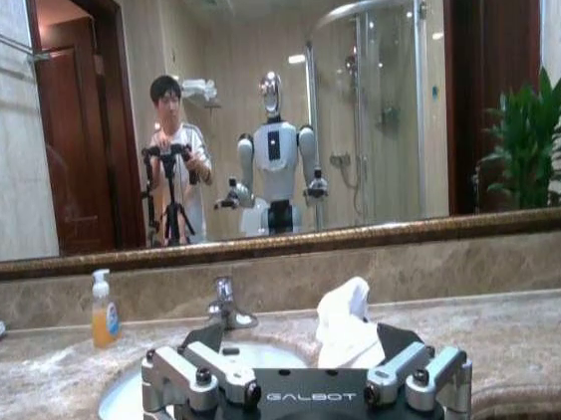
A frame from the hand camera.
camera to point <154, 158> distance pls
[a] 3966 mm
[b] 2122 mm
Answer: [b]
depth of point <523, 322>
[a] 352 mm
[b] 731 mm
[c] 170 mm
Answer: [b]
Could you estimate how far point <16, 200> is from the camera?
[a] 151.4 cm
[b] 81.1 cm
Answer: [a]
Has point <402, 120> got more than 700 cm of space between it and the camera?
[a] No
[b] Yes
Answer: [a]
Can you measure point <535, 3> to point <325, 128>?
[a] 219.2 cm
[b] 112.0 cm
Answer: [a]
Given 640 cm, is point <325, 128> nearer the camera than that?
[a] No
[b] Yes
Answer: [b]
